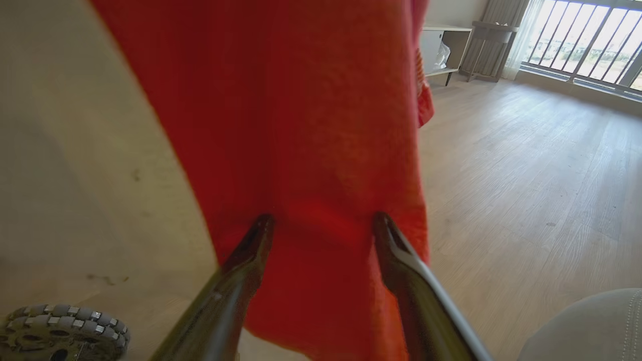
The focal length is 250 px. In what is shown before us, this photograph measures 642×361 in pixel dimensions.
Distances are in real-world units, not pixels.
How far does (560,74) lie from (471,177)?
97.45 inches

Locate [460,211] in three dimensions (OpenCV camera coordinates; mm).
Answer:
(528, 118, 931)

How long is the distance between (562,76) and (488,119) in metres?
1.628

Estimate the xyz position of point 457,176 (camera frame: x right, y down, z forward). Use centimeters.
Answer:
(62.0, -1.4, 111.7)

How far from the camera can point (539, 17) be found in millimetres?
2431

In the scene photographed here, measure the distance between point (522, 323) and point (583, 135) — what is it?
1.745 meters

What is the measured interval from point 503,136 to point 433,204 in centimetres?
96.2

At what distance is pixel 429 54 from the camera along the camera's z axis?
188.2cm

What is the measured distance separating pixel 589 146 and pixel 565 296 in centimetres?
136.6

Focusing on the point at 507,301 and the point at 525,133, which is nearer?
the point at 507,301

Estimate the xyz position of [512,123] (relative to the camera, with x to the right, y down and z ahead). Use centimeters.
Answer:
(132.4, -38.9, 167.8)

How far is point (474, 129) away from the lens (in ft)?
5.115

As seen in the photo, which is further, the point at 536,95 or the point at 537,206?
the point at 536,95

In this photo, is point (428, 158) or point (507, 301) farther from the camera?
point (428, 158)

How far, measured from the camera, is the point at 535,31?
8.205 ft

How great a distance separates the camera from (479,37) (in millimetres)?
2459

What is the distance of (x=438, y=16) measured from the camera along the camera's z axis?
7.331 ft

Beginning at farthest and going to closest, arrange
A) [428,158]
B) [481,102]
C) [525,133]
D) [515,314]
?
[481,102]
[525,133]
[428,158]
[515,314]

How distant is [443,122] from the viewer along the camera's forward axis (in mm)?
1612

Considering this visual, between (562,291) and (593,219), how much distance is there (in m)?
0.484

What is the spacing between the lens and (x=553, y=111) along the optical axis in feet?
6.438

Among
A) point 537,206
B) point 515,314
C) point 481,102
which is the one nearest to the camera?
point 515,314

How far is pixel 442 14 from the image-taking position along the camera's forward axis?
2.253 meters
